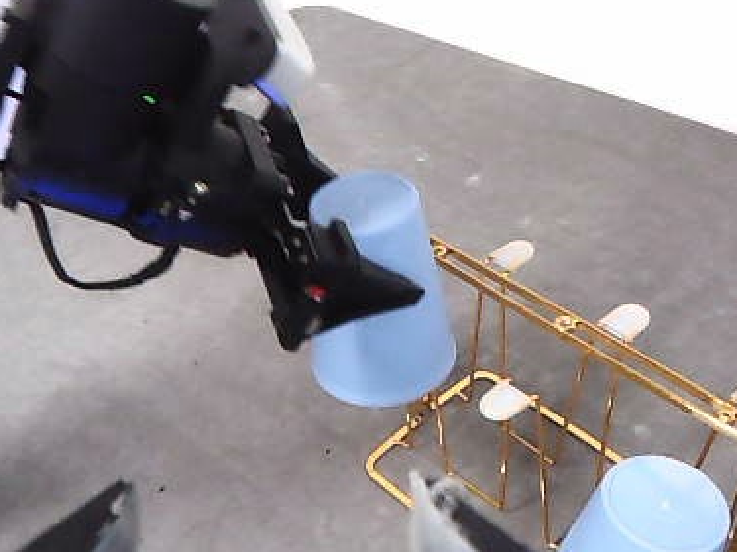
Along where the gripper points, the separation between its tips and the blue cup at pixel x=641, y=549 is 0.216 meters.
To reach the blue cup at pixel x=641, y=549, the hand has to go right.
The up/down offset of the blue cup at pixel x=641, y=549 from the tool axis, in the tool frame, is 0.160 meters down.
